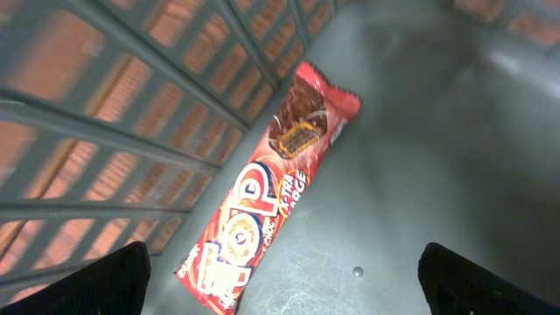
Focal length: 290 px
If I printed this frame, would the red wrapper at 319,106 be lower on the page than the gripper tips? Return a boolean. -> False.
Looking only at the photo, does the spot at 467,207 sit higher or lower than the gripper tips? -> In the photo, the spot at 467,207 appears higher than the gripper tips.
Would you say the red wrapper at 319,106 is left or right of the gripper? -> I'd say right.
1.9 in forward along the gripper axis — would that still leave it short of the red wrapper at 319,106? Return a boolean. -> True
